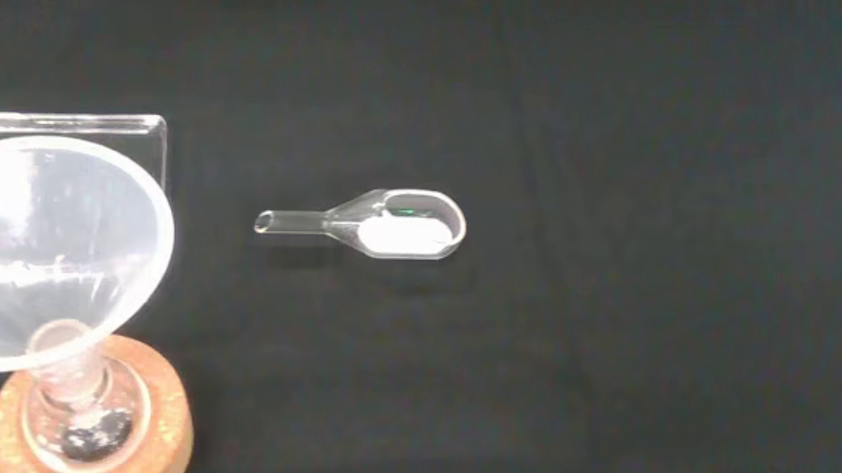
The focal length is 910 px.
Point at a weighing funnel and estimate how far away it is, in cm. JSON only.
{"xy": [380, 221], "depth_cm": 48.3}
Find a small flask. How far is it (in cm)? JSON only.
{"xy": [75, 408], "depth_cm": 36.6}
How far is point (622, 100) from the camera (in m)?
0.546
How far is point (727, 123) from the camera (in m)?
0.545
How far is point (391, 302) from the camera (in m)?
0.459
